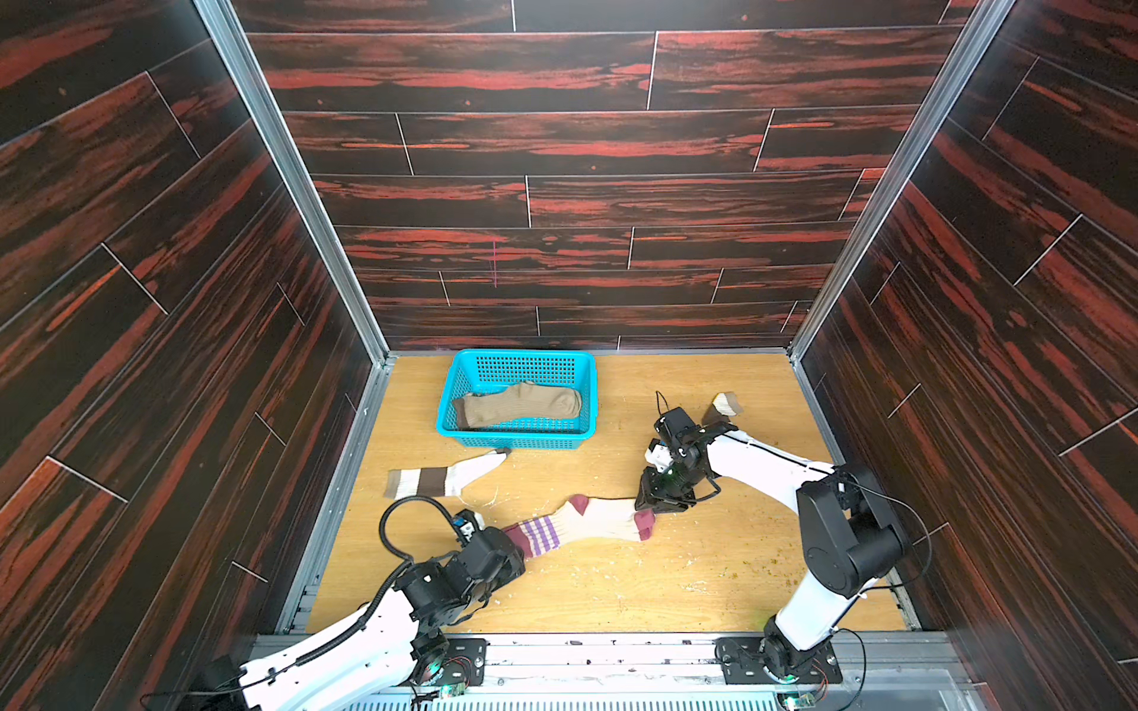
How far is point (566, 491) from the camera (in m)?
0.959
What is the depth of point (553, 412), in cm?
106.8
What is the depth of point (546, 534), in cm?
88.8
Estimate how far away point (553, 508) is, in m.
0.940
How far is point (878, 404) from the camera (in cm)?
93.3
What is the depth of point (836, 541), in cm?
47.1
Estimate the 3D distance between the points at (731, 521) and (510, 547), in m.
0.512
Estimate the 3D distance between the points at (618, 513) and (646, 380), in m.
0.407
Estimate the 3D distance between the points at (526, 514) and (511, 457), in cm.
14.8
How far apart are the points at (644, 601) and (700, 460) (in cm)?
31.8
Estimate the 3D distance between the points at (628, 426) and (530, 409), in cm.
24.8
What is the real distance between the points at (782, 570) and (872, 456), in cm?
33.9
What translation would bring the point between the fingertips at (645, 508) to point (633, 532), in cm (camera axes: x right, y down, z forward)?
-2.8, 4.5, -1.5
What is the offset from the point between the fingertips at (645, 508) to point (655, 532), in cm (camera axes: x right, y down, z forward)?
2.1, 5.2, 0.5
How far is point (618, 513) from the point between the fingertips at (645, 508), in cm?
5.8
